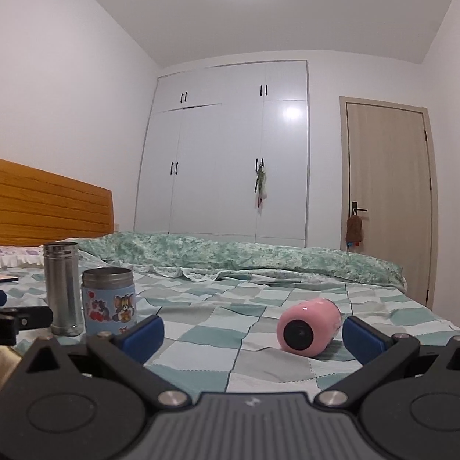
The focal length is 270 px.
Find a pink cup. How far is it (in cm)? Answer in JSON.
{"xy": [308, 327], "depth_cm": 36.8}
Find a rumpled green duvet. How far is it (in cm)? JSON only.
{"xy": [239, 257], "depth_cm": 123.2}
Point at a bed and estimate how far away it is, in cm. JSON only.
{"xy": [216, 341], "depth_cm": 42.4}
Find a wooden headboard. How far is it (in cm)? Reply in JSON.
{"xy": [33, 205], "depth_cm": 132.2}
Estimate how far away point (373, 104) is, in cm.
220.3
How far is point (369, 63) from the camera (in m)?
2.196
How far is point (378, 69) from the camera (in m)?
2.179
